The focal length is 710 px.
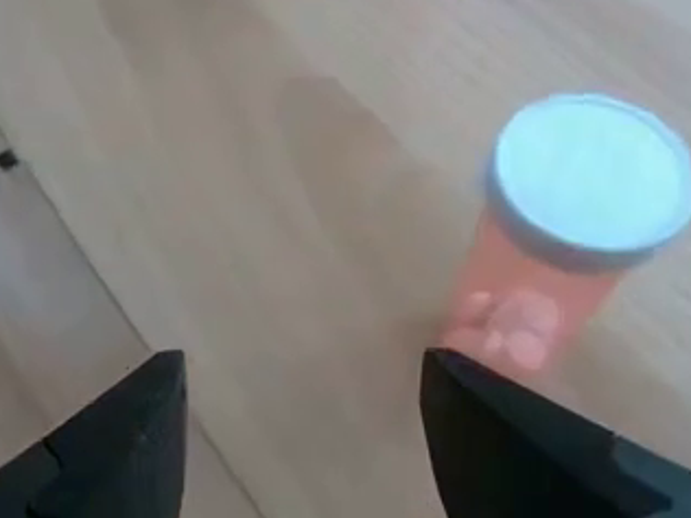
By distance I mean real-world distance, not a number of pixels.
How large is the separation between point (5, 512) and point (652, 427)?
0.123 m

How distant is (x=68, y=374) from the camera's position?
0.294m

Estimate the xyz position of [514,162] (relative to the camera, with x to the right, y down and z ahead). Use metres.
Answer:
(0.022, -0.013, 0.099)

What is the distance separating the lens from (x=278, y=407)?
143 mm

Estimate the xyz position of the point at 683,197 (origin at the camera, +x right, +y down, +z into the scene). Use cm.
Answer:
(4.4, -0.8, 9.9)

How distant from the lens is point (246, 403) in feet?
0.468

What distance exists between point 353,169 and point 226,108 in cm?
3.8

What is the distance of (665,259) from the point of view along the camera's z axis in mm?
161

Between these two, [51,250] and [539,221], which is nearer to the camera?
[539,221]

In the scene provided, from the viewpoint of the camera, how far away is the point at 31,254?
0.323m

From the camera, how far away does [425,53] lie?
19.0 cm

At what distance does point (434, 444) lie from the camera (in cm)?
10.2

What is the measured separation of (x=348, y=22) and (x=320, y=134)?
4.0 centimetres

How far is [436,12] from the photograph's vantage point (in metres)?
0.198

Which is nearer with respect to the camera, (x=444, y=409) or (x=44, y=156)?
(x=444, y=409)

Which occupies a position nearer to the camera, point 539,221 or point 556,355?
point 539,221

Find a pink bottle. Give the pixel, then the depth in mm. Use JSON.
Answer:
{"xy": [563, 234], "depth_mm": 95}

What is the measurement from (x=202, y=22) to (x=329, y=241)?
0.080 metres
